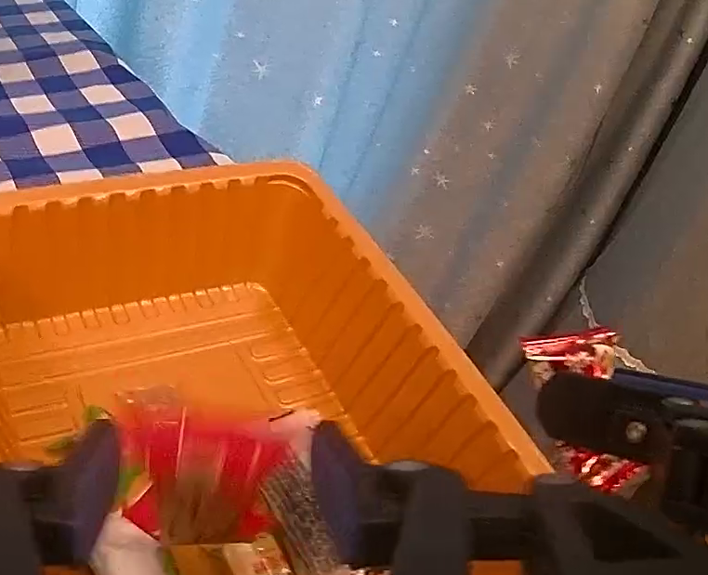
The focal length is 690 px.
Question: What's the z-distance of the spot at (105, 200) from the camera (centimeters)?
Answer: 31.1cm.

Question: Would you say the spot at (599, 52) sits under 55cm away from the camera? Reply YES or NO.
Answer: NO.

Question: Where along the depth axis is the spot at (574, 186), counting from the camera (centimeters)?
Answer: I'd say 119.1cm.

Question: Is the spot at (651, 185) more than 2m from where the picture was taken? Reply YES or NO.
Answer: NO.

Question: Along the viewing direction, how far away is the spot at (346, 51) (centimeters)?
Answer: I'd estimate 87.5cm.

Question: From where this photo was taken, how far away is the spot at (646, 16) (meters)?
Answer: About 0.956m from the camera.

